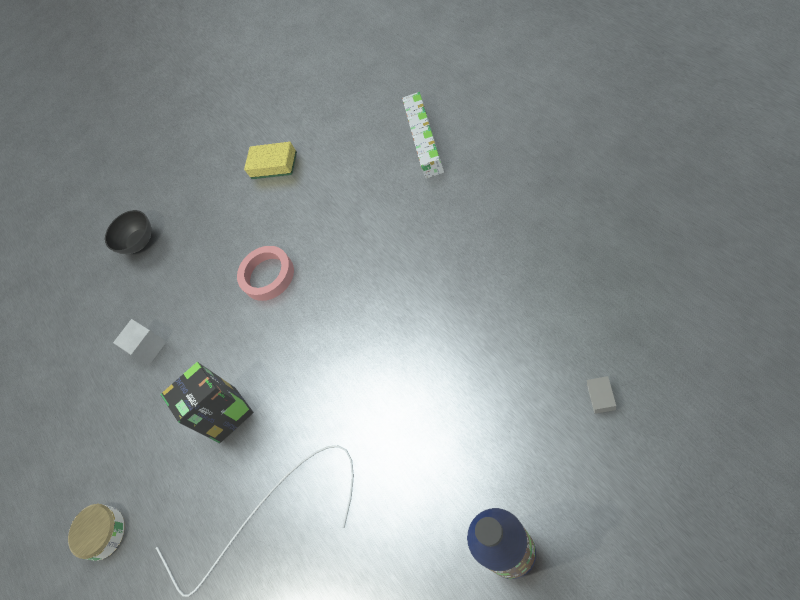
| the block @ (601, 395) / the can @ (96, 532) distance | 0.82 m |
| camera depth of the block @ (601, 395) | 0.92 m |
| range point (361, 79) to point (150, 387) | 0.77 m |
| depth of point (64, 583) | 1.04 m |
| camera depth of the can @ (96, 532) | 1.03 m |
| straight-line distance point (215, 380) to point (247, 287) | 0.22 m |
